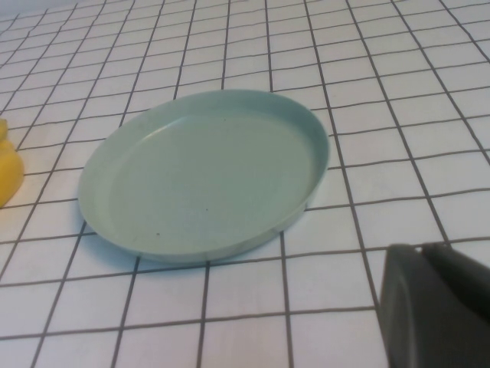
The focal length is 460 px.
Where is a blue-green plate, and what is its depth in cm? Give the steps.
Position in the image: (210, 172)
Edges: (81, 208), (328, 146)
Size in the image = √((328 - 81)² + (208 - 146)²) = 255 px
Actual size ≈ 19.5 cm
Depth = focal length × actual size / size in the image = 460 × 19.5 / 255 = 35.2 cm
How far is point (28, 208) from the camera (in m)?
0.40
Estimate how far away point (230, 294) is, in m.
0.29
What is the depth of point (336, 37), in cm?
55.2
